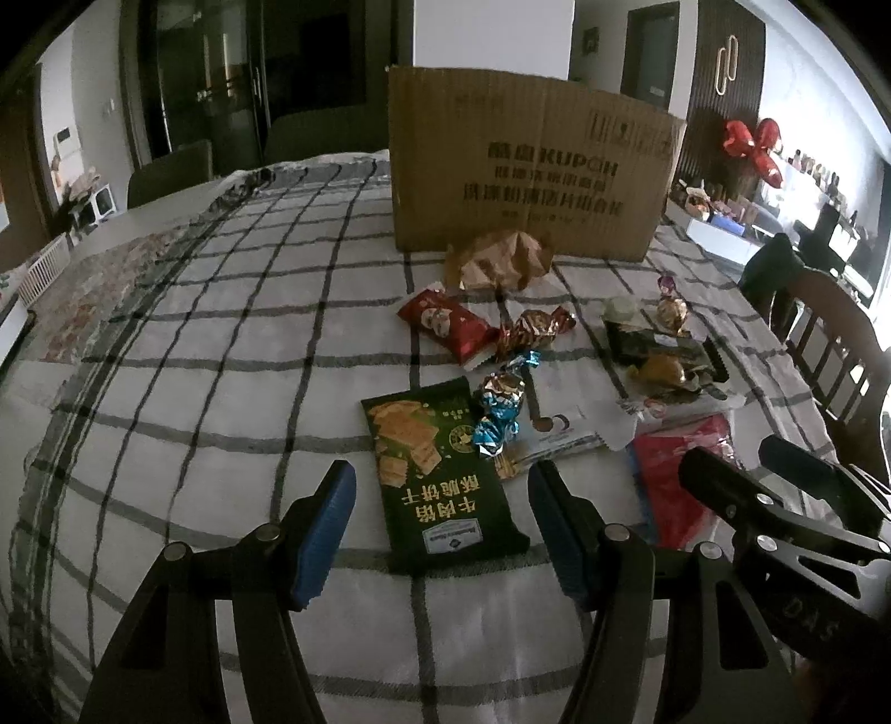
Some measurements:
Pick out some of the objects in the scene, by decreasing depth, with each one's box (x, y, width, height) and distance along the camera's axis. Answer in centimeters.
1. crumpled brown paper: [444, 230, 110, 60]; 20.8 cm
2. brown wrapped candy: [657, 297, 31, 38]; 20.3 cm
3. cardboard box: [389, 66, 296, 195]; 20.1 cm
4. black snack packet: [604, 320, 125, 63]; 18.1 cm
5. brown wrapped candy: [497, 306, 79, 54]; 17.9 cm
6. red snack packet: [398, 284, 101, 85]; 17.3 cm
7. brown wrapped candy: [629, 354, 58, 35]; 15.8 cm
8. blue wrapped candy: [472, 350, 68, 107]; 14.8 cm
9. green biscuit packet: [362, 378, 167, 197]; 12.0 cm
10. red snack packet: [632, 414, 103, 135]; 11.1 cm

